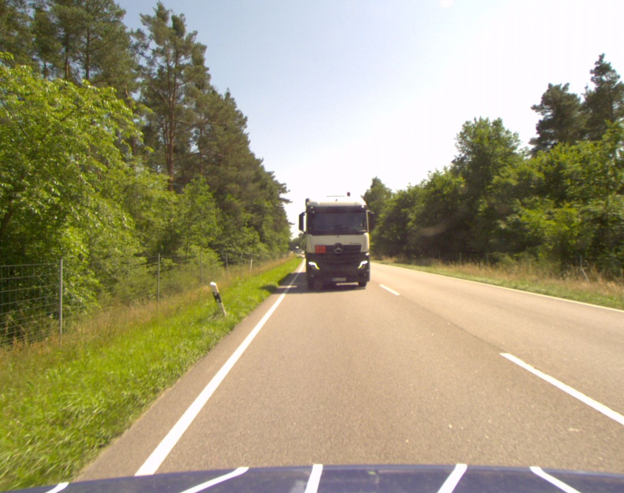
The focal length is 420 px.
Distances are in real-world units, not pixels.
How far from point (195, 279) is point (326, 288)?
783 cm

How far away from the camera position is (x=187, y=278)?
21982mm

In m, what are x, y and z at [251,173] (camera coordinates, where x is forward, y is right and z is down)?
(54.99, -7.71, -9.32)

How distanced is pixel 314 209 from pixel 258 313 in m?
6.20

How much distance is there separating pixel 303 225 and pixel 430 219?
32.1m

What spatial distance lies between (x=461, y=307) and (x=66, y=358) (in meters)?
9.12

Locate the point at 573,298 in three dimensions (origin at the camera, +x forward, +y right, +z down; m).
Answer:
(11.78, 7.37, 1.46)

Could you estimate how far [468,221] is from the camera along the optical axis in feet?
144

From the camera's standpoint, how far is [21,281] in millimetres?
10047

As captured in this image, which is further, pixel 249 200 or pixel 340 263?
pixel 249 200

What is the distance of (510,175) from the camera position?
111 ft

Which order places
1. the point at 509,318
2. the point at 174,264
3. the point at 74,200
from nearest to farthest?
1. the point at 509,318
2. the point at 74,200
3. the point at 174,264

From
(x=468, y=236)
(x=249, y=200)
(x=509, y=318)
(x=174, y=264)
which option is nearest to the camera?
(x=509, y=318)

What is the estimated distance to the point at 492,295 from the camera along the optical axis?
1358 cm

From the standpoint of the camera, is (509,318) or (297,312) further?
(297,312)

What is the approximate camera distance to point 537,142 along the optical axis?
48.3 meters

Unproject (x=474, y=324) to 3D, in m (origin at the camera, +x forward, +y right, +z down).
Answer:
(8.76, 3.39, 1.63)

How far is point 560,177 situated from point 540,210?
23.3 ft

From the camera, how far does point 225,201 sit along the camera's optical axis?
5356 cm

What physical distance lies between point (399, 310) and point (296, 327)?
3309mm

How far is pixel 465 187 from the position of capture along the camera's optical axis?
4102 centimetres

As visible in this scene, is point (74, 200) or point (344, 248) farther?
point (344, 248)

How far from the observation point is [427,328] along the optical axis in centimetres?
862
